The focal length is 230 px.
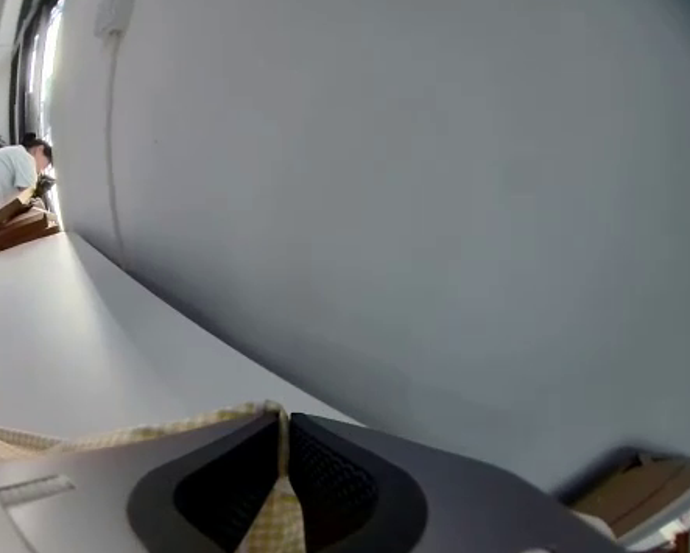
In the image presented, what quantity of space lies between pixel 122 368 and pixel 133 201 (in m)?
0.316

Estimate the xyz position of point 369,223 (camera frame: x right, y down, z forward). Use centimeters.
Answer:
(2.3, -4.7, 21.4)

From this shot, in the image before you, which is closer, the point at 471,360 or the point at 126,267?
the point at 471,360

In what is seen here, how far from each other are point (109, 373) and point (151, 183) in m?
0.288

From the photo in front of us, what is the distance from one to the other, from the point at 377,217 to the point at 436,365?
0.152 m

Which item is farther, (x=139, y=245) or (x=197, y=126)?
(x=139, y=245)

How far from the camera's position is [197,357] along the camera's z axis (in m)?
0.187

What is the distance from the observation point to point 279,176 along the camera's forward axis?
22.3 cm

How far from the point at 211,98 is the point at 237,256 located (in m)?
0.195

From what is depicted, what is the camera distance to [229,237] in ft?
0.838

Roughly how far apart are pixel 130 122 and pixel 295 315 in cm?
42.1

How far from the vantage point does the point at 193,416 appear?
12.4 centimetres

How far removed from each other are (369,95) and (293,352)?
27.7cm

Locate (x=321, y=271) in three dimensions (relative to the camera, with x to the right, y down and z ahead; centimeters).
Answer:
(-2.3, -0.5, 23.6)

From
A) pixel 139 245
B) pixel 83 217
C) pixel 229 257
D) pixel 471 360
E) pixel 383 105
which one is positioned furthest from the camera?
pixel 83 217

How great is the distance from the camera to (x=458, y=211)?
19.4cm

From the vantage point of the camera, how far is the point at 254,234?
245 millimetres

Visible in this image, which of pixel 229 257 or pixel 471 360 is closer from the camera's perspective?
pixel 471 360

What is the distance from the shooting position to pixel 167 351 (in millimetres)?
180

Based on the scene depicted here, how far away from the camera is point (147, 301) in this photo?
0.239m

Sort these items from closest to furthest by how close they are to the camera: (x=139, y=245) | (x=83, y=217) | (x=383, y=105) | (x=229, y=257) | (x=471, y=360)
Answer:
(x=383, y=105) → (x=471, y=360) → (x=229, y=257) → (x=139, y=245) → (x=83, y=217)

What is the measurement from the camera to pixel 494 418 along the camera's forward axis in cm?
21.6

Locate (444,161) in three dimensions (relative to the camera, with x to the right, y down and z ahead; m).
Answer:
(0.084, -0.094, 0.188)
